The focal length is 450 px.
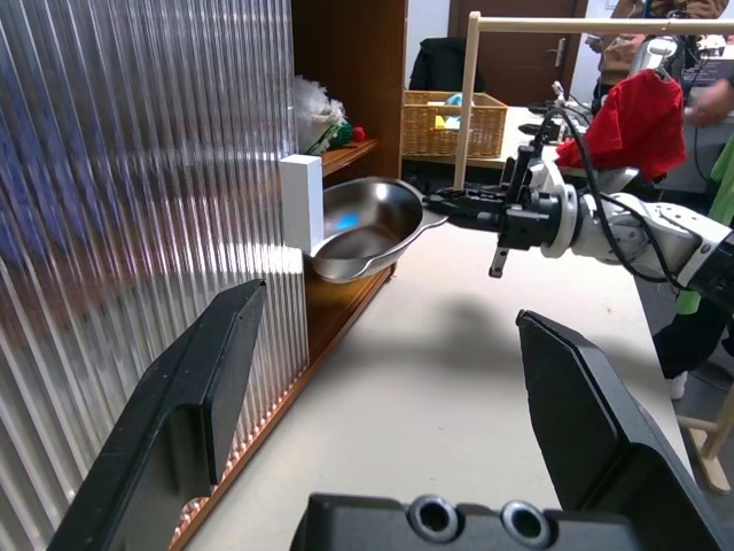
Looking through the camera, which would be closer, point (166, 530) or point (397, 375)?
point (166, 530)

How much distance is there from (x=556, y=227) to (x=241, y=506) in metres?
0.319

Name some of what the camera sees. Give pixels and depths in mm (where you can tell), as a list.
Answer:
- wicker basket [453, 121]
- red cloth [624, 121]: 949 mm

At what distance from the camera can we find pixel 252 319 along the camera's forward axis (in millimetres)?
97

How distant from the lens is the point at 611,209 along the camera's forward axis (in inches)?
14.85

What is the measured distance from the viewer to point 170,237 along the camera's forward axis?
0.201m

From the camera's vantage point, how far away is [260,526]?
0.852 feet

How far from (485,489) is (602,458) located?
0.240m

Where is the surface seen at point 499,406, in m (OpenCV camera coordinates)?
(0.102, 0.101, 0.349)

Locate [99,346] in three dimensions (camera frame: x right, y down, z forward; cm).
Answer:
(-10.6, 2.7, 17.7)

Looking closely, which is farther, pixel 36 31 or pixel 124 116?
pixel 124 116

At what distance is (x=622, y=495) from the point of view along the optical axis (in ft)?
0.234

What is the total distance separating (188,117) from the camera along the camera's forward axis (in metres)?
0.198

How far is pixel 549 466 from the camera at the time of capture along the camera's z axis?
0.296ft

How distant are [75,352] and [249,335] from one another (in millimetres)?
113

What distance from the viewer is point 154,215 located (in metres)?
0.191

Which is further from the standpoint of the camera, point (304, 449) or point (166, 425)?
point (304, 449)

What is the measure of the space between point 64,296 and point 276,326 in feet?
0.502
